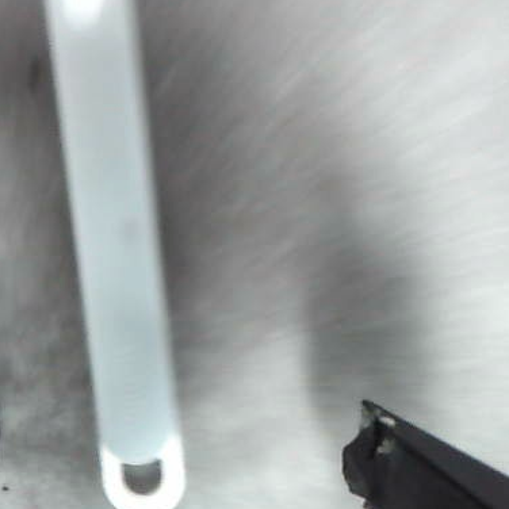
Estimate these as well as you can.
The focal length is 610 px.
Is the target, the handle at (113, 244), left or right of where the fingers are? left
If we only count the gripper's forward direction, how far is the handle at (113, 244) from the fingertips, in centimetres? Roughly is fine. 4cm
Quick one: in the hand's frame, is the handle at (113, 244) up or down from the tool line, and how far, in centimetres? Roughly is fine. 3cm up
